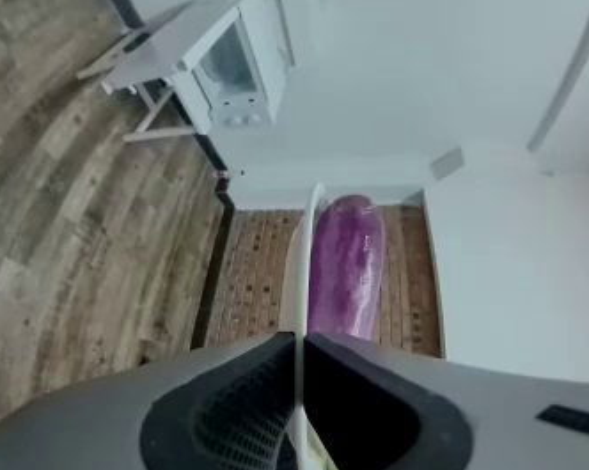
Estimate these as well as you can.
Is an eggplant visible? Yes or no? yes
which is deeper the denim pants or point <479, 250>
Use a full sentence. I'd need a view that shows the denim pants, and this one doesn't.
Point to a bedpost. I'd need a view that shows the bedpost, and this one doesn't.
